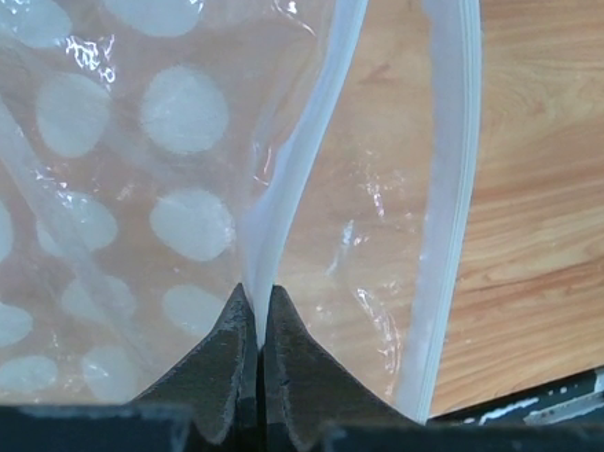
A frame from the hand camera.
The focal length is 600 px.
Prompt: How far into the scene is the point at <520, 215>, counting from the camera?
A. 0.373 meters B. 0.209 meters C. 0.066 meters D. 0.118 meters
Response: A

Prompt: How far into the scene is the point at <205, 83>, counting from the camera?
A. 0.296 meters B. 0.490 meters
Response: A

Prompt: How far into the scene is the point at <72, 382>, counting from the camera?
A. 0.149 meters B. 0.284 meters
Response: B

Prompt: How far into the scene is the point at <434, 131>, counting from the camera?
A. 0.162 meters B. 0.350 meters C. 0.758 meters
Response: B

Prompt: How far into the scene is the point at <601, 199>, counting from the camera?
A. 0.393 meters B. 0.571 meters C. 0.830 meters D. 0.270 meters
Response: A

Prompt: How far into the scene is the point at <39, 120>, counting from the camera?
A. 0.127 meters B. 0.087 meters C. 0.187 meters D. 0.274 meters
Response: D

